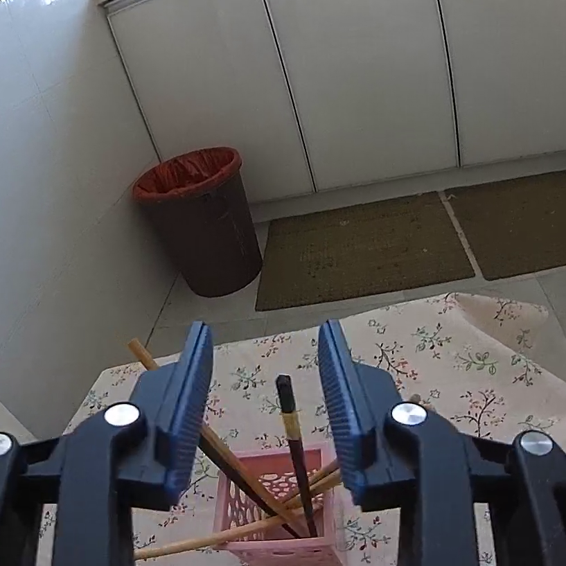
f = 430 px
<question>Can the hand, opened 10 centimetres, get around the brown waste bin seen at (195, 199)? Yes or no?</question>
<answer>No.</answer>
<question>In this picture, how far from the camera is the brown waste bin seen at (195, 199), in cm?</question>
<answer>Approx. 87.1 centimetres.</answer>
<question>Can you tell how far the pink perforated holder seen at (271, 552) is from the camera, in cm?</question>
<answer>Approx. 21.9 centimetres.</answer>
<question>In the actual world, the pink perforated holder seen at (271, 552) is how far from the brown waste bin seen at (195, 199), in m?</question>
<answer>Approx. 0.723 metres.</answer>
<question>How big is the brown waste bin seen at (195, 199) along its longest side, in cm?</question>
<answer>Approx. 36.4 centimetres.</answer>
